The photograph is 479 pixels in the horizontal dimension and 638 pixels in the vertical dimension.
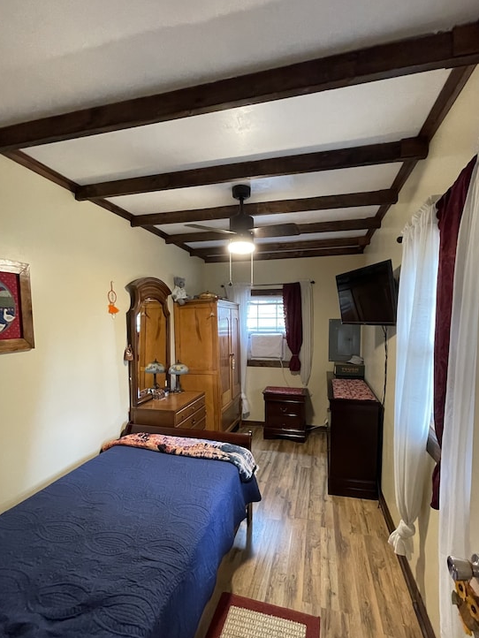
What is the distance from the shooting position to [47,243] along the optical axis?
6.71 feet

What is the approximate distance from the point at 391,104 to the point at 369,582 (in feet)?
8.56

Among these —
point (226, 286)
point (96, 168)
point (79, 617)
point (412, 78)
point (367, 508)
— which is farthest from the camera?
point (226, 286)

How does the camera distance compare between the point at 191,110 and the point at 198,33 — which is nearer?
the point at 198,33

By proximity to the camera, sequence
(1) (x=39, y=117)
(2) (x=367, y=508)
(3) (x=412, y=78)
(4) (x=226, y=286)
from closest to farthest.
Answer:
(3) (x=412, y=78), (1) (x=39, y=117), (2) (x=367, y=508), (4) (x=226, y=286)

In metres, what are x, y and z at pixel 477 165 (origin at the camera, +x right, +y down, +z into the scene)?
(0.77, -0.49, 1.01)

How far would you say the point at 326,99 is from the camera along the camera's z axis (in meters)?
1.39

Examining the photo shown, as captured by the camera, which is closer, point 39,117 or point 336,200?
point 39,117

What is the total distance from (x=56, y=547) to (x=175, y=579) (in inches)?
23.1

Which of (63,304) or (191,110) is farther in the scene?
(63,304)

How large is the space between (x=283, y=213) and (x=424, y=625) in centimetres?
277

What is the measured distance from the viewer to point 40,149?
183 cm

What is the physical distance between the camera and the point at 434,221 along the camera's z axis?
4.72ft

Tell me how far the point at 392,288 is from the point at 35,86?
2.19 metres

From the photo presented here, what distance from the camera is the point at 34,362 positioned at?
6.24 ft

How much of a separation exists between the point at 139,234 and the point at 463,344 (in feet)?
9.33

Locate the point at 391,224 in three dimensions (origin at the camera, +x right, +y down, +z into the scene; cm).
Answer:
(126, -77, 254)

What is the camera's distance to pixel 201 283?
4669mm

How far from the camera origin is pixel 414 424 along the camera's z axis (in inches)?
59.1

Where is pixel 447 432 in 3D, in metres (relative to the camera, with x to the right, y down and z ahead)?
(0.75, 0.41, 1.04)

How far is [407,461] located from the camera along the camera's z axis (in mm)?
1508

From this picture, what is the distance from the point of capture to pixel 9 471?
5.57 ft

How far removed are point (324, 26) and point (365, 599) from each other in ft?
8.77
